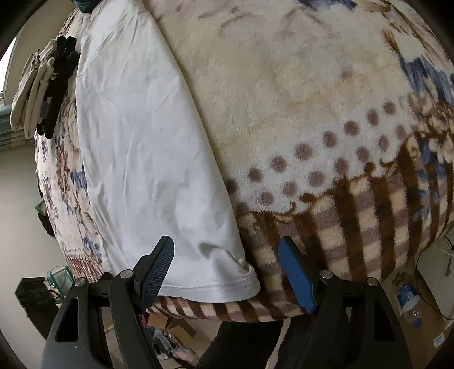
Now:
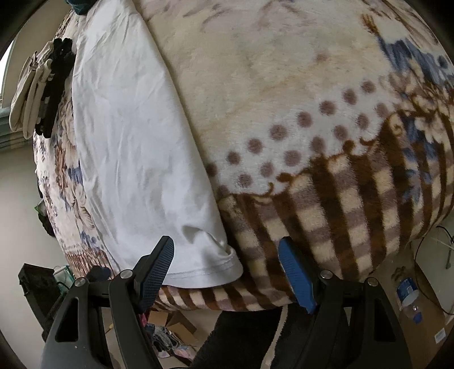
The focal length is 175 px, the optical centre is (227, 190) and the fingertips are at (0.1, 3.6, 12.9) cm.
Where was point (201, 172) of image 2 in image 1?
[221, 188]
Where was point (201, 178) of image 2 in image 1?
[221, 195]
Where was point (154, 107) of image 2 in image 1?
[168, 115]
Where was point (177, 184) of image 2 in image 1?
[194, 199]
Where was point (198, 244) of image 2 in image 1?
[215, 261]
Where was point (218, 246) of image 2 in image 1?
[236, 263]
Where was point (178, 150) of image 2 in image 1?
[196, 164]
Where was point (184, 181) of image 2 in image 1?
[203, 197]
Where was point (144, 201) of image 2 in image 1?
[155, 214]
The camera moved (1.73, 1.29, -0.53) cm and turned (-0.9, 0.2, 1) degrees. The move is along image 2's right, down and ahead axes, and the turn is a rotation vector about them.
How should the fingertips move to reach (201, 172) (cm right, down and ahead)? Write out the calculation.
Match in image 1: (221, 188)
Lens distortion: small
Corrected for the turn = (221, 188) rotated by (0.9, -0.2, -1) degrees = (220, 185)
Disparity in x = 220 - 201 = 19 px
Pixels from centre = 220 - 227 = -7 px
Depth = (focal length × move right - pixels from centre × move ahead) / disparity = (175 × 1.73 - (-7) × (-0.53)) / 19 = (302.75 - 3.71) / 19 = 299.04 / 19 = 15.7 cm
Right of the camera = (x - centre x) × depth / focal length = (201 - 227) × 15.7 / 175 = -2.3 cm
Down from the camera = (y - centre y) × depth / focal length = (172 - 190) × 15.7 / 175 = -1.6 cm
Offset = (right, down, depth) - fingertips = (-2.3, -1.6, 15.7) - (0.1, 3.6, 12.9) = (-2.4, -5.2, 2.8) cm
Would closing now pinch that exact spot? no
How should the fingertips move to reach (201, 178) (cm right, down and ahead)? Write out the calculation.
Match in image 1: (221, 195)
Lens distortion: small
Corrected for the turn = (221, 195) rotated by (0.9, -0.2, -1) degrees = (220, 192)
Disparity in x = 220 - 201 = 19 px
Pixels from centre = 220 - 227 = -7 px
Depth = (focal length × move right - pixels from centre × move ahead) / disparity = (175 × 1.73 - (-7) × (-0.53)) / 19 = (302.75 - 3.71) / 19 = 299.04 / 19 = 15.7 cm
Right of the camera = (x - centre x) × depth / focal length = (201 - 227) × 15.7 / 175 = -2.3 cm
Down from the camera = (y - centre y) × depth / focal length = (178 - 190) × 15.7 / 175 = -1.1 cm
Offset = (right, down, depth) - fingertips = (-2.3, -1.1, 15.7) - (0.1, 3.6, 12.9) = (-2.4, -4.7, 2.8) cm
Would closing now pinch that exact spot? no
